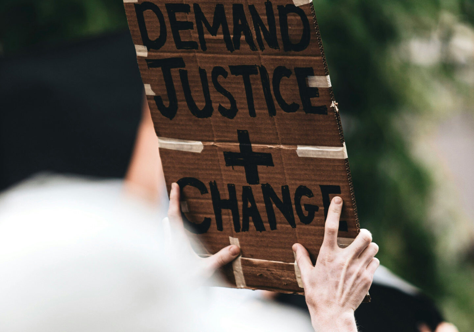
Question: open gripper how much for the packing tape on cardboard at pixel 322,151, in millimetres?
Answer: Around 18 mm across.

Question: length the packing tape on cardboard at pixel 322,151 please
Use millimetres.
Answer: It comes to about 80 mm.

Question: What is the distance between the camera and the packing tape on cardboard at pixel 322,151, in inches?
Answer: It's about 44 in away.

